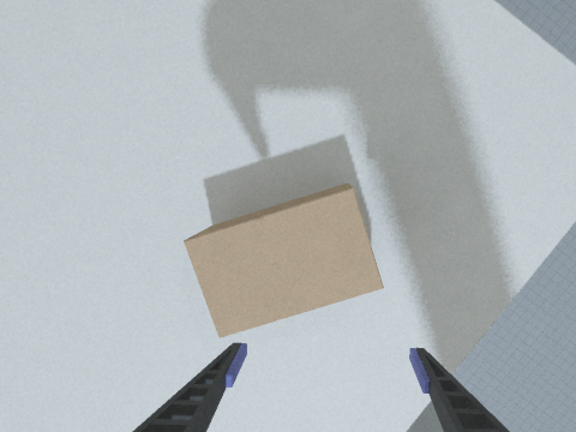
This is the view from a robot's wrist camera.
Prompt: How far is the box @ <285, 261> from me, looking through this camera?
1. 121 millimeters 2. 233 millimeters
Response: 2.

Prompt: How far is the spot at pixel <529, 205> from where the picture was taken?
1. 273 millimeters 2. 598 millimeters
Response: 1.

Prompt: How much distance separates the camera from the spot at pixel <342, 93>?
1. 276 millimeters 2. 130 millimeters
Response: 1.

